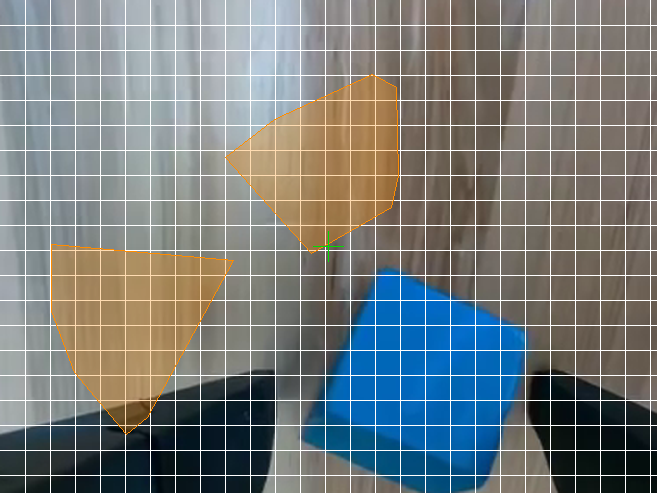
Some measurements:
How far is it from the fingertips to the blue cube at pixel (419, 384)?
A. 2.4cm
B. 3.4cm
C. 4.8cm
A. 2.4cm
